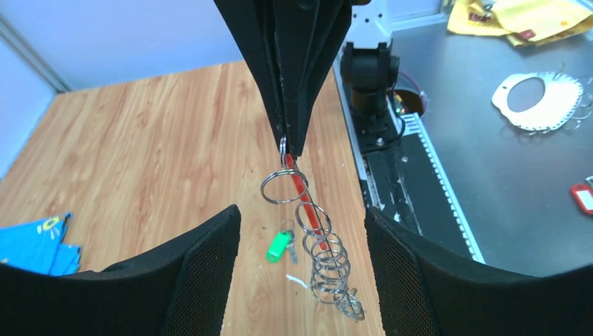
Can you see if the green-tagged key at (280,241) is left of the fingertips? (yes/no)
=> yes
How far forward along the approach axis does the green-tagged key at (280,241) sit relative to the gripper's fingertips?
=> 120 mm
